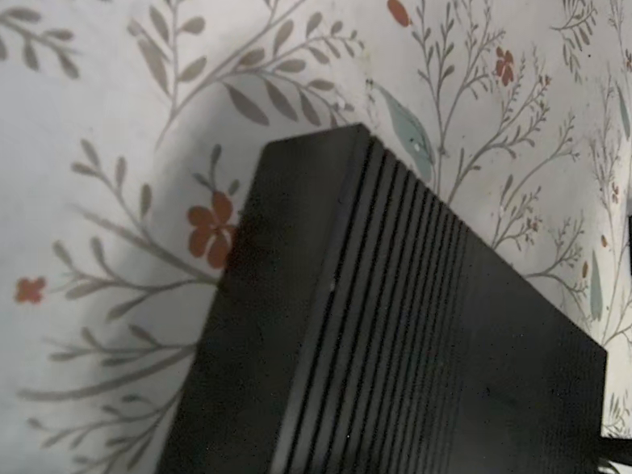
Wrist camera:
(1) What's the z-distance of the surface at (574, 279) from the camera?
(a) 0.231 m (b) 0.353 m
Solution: (a) 0.231 m
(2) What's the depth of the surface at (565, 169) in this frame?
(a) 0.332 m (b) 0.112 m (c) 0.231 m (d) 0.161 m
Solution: (c) 0.231 m
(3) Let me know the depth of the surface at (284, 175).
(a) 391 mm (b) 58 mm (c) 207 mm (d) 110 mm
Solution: (d) 110 mm
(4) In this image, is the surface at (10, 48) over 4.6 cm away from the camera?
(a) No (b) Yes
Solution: (b) Yes
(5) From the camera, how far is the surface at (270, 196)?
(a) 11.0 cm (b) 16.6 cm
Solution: (a) 11.0 cm
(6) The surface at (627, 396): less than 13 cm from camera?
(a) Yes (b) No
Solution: (b) No
